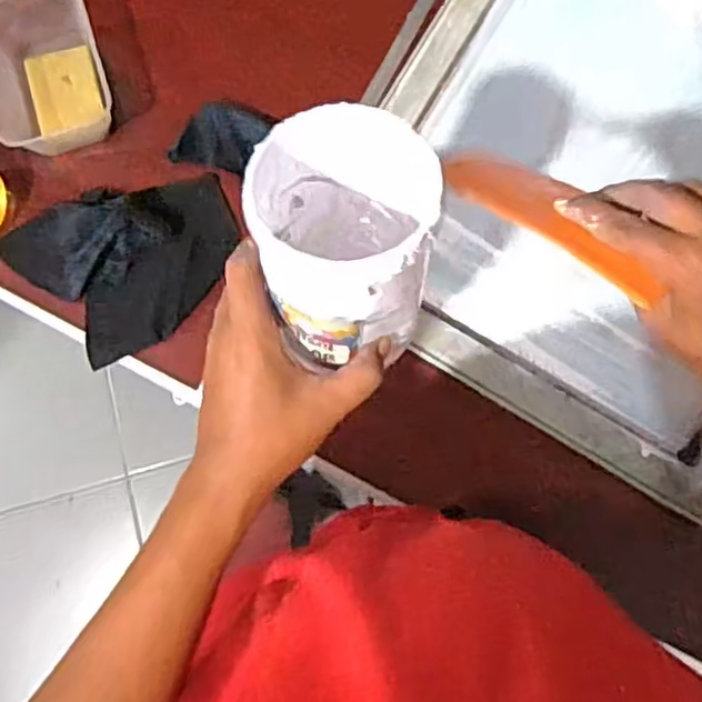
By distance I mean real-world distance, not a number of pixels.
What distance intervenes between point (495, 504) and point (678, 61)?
50.3cm

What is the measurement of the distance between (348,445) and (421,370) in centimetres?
10.8

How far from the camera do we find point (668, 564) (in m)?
0.740

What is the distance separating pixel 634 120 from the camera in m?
0.757

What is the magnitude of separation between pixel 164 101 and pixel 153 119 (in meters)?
0.024

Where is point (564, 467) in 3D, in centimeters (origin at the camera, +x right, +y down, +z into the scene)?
(21.4, 10.8, 77.0)

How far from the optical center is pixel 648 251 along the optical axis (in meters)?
0.351

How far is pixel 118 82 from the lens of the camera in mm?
758

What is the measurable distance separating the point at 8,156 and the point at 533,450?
63.2 centimetres

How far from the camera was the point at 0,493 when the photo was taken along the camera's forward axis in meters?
1.403

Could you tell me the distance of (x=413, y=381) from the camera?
30.97 inches

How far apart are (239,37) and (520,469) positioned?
56.0cm

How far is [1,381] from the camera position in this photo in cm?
139.1

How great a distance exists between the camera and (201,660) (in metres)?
0.416

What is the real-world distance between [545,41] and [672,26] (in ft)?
0.456

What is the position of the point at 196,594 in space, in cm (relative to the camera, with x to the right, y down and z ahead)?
(-7.7, 11.7, 39.1)

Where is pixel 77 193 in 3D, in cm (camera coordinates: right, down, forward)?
(-28.4, -16.7, 75.1)

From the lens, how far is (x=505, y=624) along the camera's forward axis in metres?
0.354
